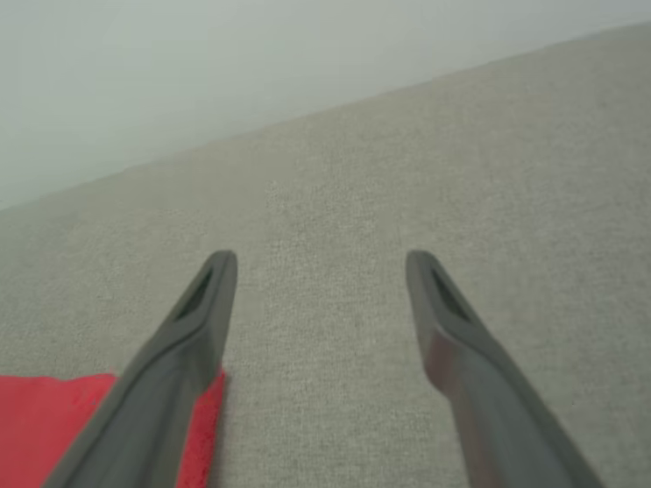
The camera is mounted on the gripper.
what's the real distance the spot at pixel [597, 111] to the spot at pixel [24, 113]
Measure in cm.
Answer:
81.8 cm
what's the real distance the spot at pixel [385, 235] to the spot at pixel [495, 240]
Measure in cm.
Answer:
6.9 cm
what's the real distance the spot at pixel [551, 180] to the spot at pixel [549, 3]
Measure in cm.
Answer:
41.8 cm
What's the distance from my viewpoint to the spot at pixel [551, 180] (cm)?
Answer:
28.1 cm
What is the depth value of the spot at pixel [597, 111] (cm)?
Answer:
31.6 cm
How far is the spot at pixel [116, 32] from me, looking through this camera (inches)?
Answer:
23.8 in
